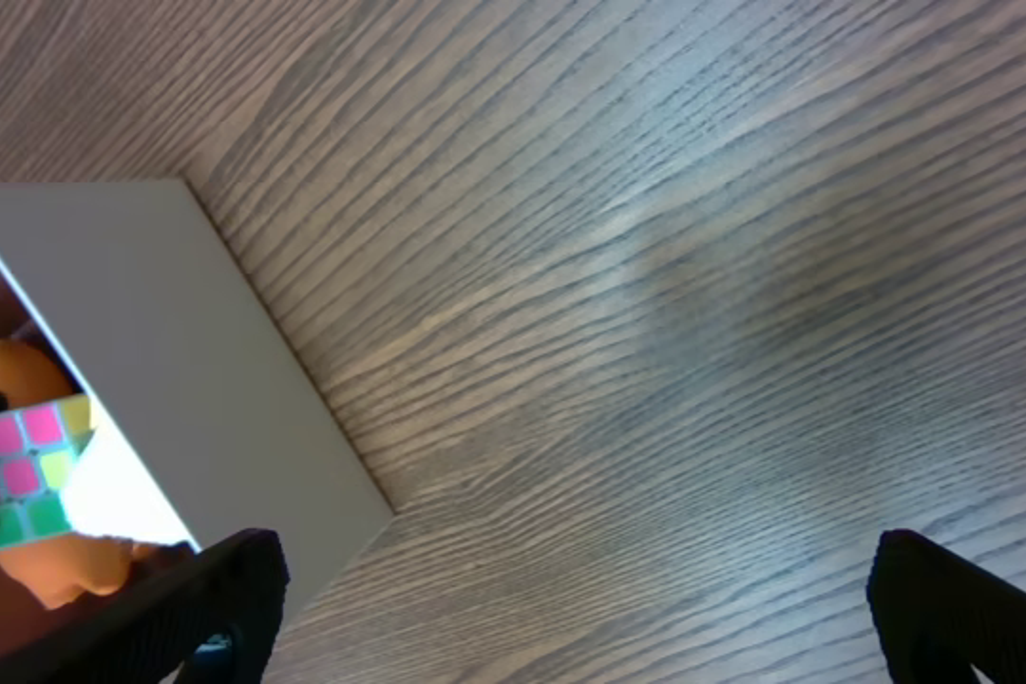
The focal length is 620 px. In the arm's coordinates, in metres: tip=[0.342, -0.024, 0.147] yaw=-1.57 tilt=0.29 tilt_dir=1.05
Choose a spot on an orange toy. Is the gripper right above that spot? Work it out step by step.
Orange toy: at (73, 563)
Where the gripper would land: (672, 321)
Gap right in the picture ≈ -0.273 m
Gap up in the picture ≈ -0.128 m
Picture right, in the arm's axes = (cos(yaw), sin(yaw)) = (cos(-1.57), sin(-1.57)) = (0.001, -1.000)
Picture up, in the arm's axes = (-sin(yaw), cos(yaw)) = (1.000, 0.001)
Move = gap right × picture right + gap up × picture up = -0.273 × (0.001, -1.000) + (-0.128) × (1.000, 0.001) = (-0.128, 0.273) m
New position = tip + move = (0.342, -0.024) + (-0.128, 0.273) = (0.214, 0.249) m
Length of the move = √((-0.128)² + 0.273²) = 0.302 m
Lined up (within 0.02 m)? 0.302 ≥ 0.02, so no
